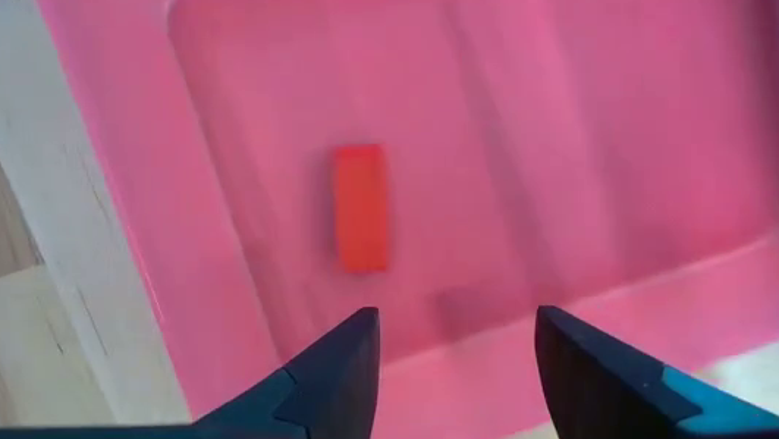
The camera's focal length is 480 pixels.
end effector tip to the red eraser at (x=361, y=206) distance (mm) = 93
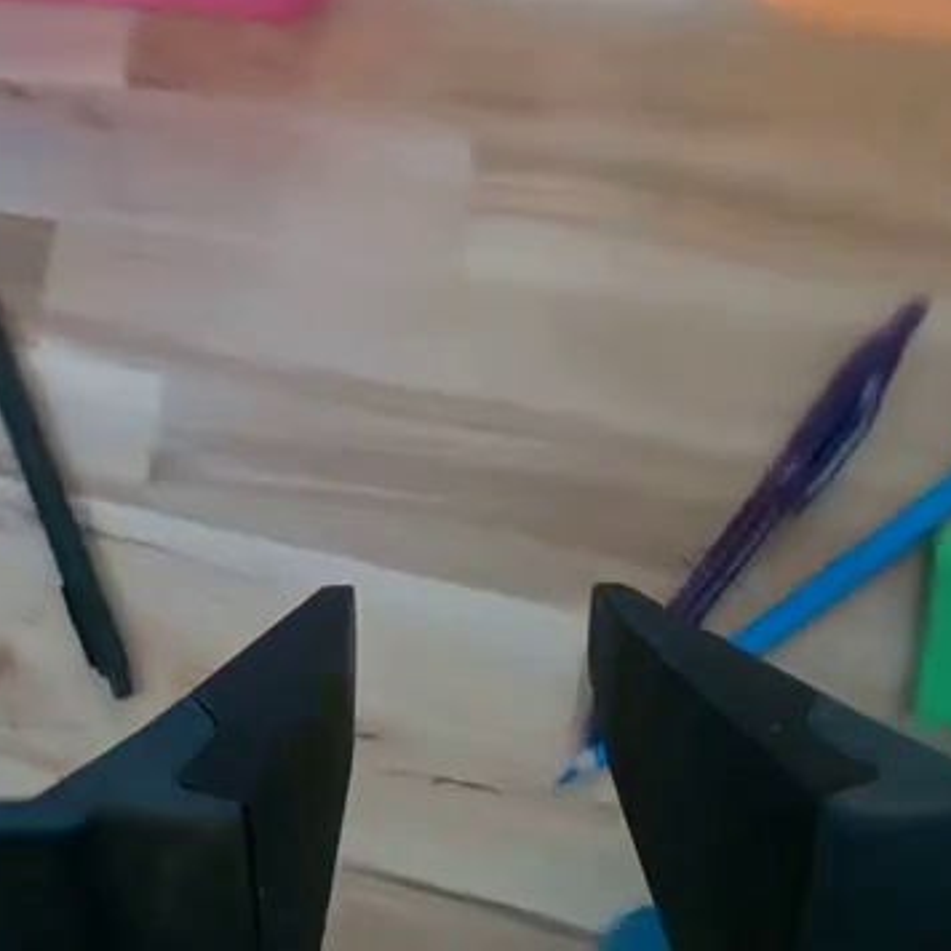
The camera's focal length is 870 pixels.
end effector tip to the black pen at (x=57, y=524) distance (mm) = 216
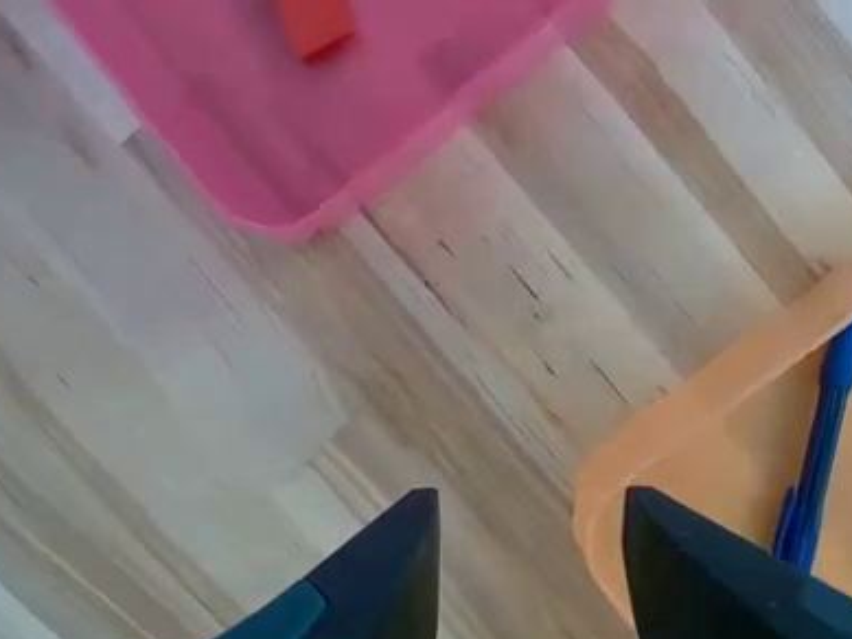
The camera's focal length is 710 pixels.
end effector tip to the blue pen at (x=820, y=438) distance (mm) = 181
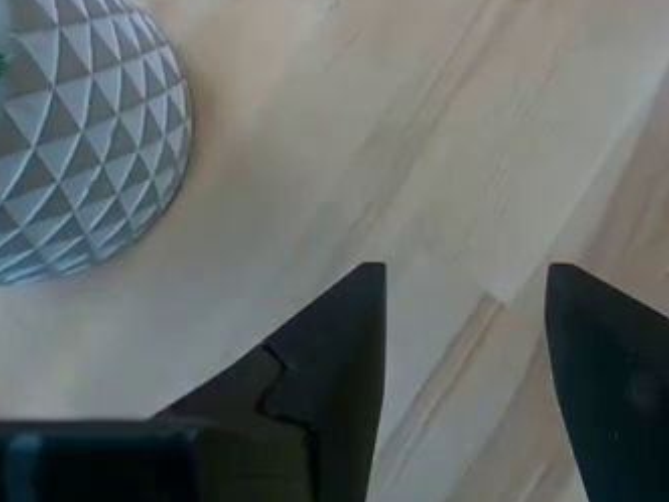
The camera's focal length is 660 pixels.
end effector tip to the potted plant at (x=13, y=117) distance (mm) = 135
